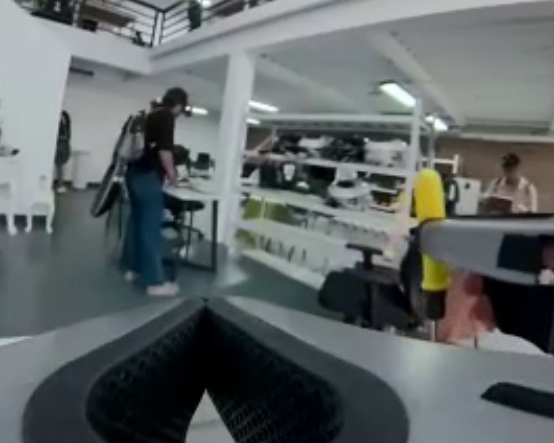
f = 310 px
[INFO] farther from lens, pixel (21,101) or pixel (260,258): pixel (260,258)
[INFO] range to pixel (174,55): 13.3 feet
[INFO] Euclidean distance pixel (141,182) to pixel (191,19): 12.1 feet
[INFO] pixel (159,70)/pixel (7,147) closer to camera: pixel (7,147)
